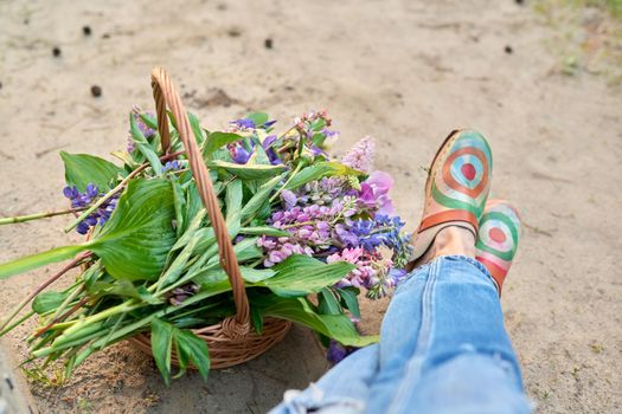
What's the sandal strap seen at x=448, y=218's width in m? Just the number. -> 0.02
What length does the wicker basket have in m? Just the number. -> 0.38
What's the spatial distance between the broad green leaf seen at x=312, y=318 and the sandal strap seen at x=448, y=218 in m? Just the number. -> 0.36
Compute the depth of the broad green leaf seen at x=312, y=318 in camera coordinates. Use m. Just the number. -> 1.20
